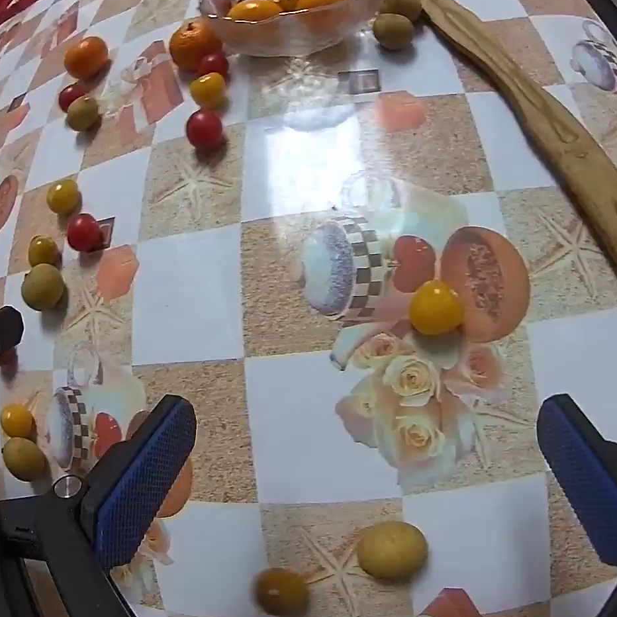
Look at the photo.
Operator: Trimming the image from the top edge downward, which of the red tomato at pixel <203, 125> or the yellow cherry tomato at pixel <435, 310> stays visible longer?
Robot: the yellow cherry tomato
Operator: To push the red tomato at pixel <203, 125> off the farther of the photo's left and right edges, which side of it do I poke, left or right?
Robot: left
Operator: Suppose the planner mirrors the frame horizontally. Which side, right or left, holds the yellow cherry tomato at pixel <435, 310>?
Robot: left
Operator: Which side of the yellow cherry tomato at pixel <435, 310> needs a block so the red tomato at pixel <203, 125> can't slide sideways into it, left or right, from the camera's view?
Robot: left
